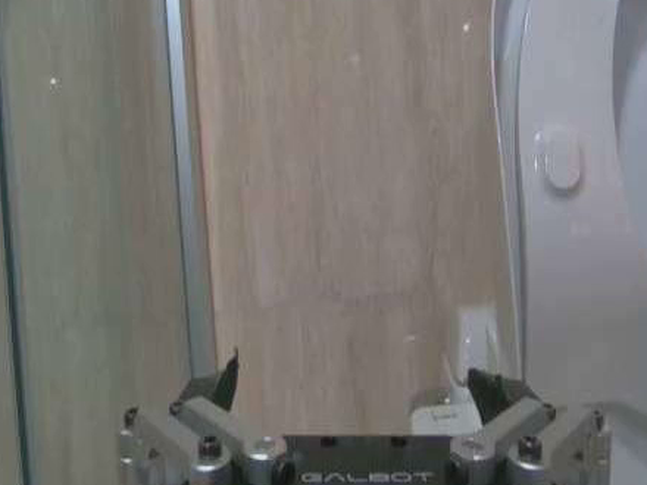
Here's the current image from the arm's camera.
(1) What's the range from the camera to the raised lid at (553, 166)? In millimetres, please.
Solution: about 376 mm
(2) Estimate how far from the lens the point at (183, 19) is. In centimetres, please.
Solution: about 72.0 cm
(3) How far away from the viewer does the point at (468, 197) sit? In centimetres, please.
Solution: about 69.3 cm
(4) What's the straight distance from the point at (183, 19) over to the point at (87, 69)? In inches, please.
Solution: about 7.7 in
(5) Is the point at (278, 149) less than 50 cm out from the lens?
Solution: nope
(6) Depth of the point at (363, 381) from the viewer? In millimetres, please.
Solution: about 691 mm
